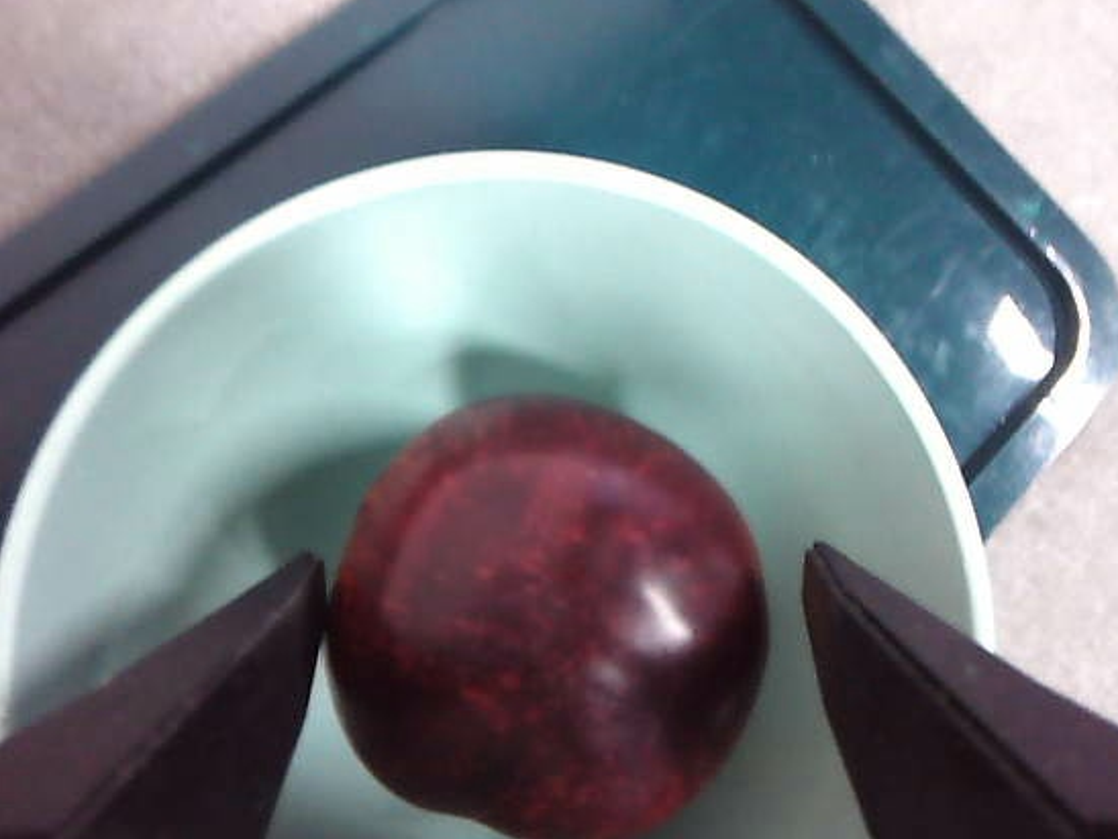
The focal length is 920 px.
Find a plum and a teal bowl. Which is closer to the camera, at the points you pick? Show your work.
Plum: pixel (549, 607), depth ≈ 10.2 cm
Teal bowl: pixel (188, 392), depth ≈ 12.5 cm
Depths: 10.2 < 12.5
Closer to the camera: plum
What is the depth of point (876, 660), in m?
0.10
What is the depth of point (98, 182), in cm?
17.0
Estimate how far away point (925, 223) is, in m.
0.20
